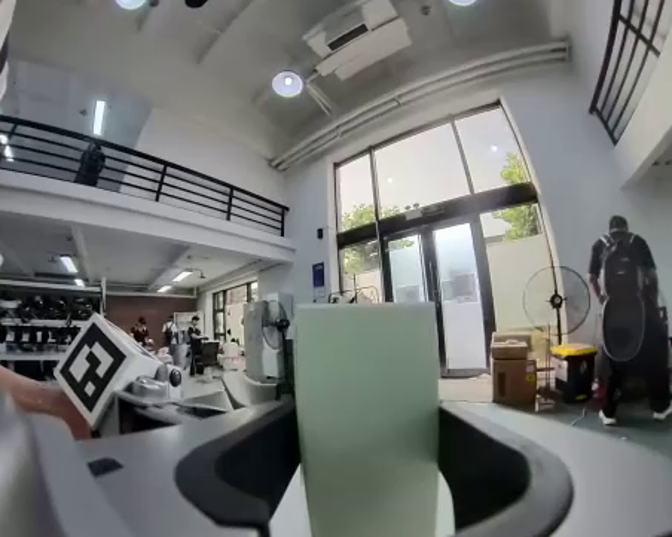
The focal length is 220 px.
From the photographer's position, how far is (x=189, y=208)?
348.8 cm

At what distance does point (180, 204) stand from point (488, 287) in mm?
4918

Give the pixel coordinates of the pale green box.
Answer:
(362, 363)

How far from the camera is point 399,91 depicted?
320.5 centimetres

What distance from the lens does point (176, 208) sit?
119.19 inches

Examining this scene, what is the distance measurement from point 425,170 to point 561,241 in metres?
2.42

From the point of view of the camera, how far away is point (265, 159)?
4.94 meters

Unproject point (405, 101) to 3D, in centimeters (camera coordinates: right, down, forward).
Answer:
(112.6, -299.6, 340.2)

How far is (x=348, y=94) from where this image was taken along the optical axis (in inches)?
163.21

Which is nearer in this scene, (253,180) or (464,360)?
(464,360)

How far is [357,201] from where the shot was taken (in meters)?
4.37

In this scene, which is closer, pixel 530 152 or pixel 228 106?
pixel 530 152

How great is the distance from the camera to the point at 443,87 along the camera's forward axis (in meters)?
2.97

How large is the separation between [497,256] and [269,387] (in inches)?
124.64

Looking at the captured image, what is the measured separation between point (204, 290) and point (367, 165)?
6211 mm

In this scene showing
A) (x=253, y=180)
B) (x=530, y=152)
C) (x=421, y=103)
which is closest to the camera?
(x=530, y=152)

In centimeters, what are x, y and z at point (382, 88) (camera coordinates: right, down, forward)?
(78.6, -349.8, 367.4)

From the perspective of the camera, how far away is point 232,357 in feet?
17.50
